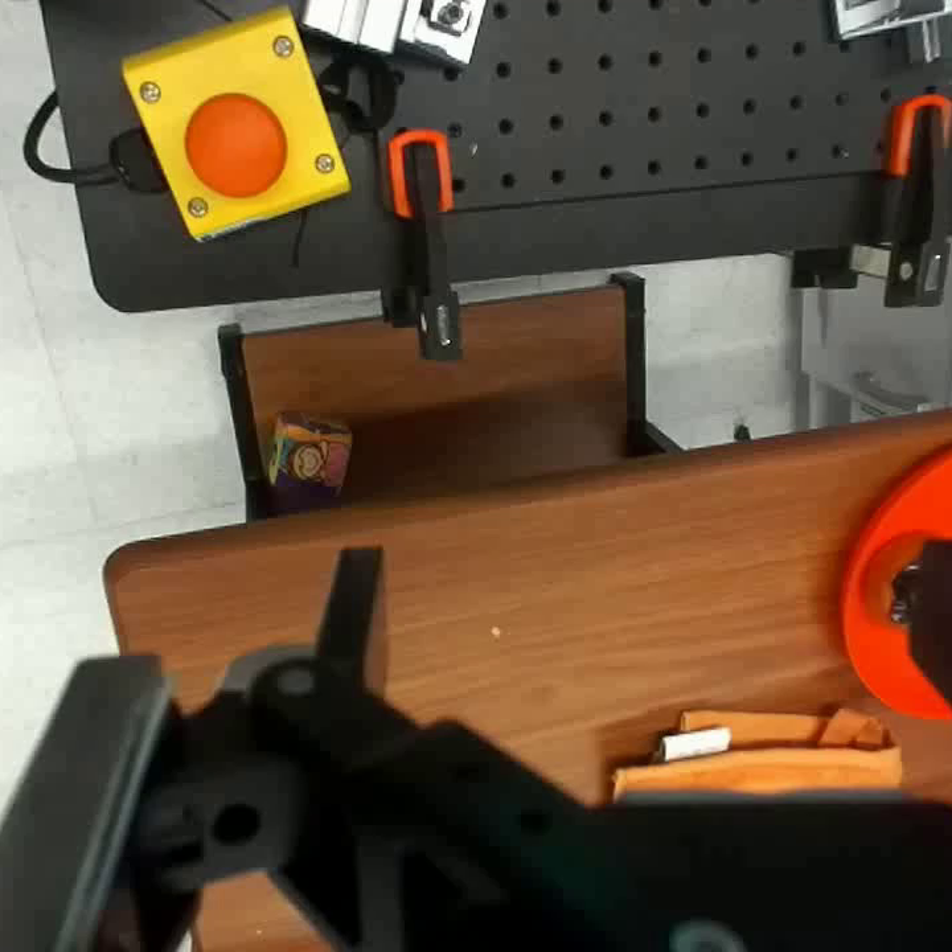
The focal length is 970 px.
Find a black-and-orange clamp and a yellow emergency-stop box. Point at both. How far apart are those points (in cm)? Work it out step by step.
Black-and-orange clamp: at (425, 239), depth ~ 46.4 cm
Yellow emergency-stop box: at (237, 79), depth ~ 39.6 cm
Offset across the image ~ 8.7 cm
Depth offset = 46.4 - 39.6 = 6.8 cm
Straight-line distance = sqrt(offset across the image**2 + depth offset**2) = sqrt(8.7**2 + 6.8**2) = 11.0 cm
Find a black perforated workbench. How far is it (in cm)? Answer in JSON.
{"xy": [585, 232], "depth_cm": 50.3}
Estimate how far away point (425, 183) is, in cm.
45.8
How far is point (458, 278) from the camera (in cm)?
49.9
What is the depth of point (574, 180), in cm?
48.5
